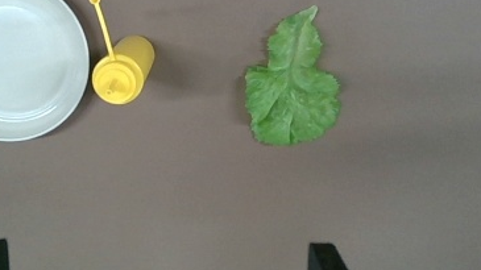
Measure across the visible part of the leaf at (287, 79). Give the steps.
Physical size ≈ 13.8 cm
Edge pixels: (274, 33), (305, 141)
Size in pixels = √((305 − 274)² + (141 − 33)²) = 112 px
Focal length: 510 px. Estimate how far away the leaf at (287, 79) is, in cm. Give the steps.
Distance from the camera = focal length × physical size / size in pixels = 510 × 13.8 / 112 = 62.8 cm
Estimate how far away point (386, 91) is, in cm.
62.1
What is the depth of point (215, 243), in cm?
66.1
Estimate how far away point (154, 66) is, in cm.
61.4
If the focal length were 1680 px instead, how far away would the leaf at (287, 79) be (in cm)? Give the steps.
Distance from the camera = focal length × physical size / size in pixels = 1680 × 13.8 / 112 = 207.0 cm
